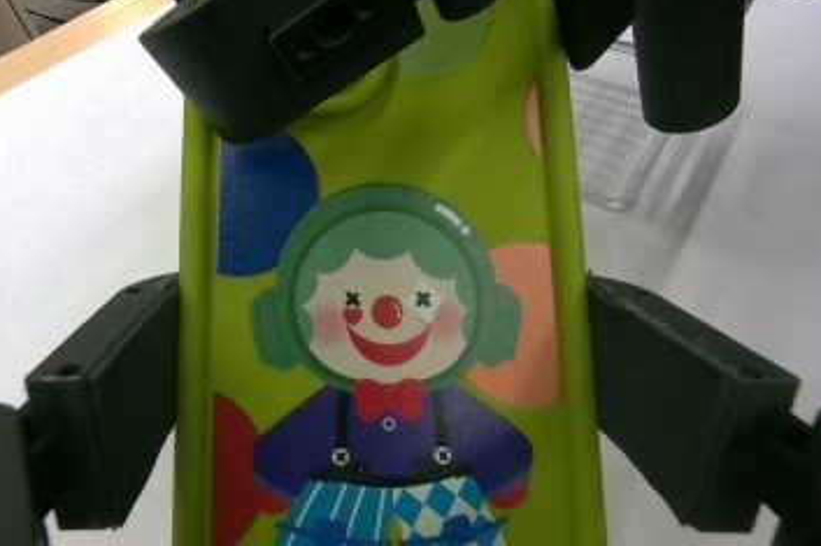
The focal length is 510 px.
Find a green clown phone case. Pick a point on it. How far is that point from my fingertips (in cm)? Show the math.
Where the fingertips would meet: at (380, 301), depth ≈ 11.4 cm
Green clown phone case: at (387, 400), depth ≈ 8.4 cm
Ahead = object depth − fingertip depth = 8.4 − 11.4 = -3.0 cm
Right of the fingertips ≈ -0.1 cm
Down from the fingertips ≈ 1.5 cm
Distance = √(ahead² + right² + down²) = √((-3.0)² + (-0.1)² + 1.5²) = 3.4 cm
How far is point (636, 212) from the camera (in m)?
0.232
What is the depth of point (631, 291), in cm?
8.4
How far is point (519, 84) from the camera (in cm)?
9.1
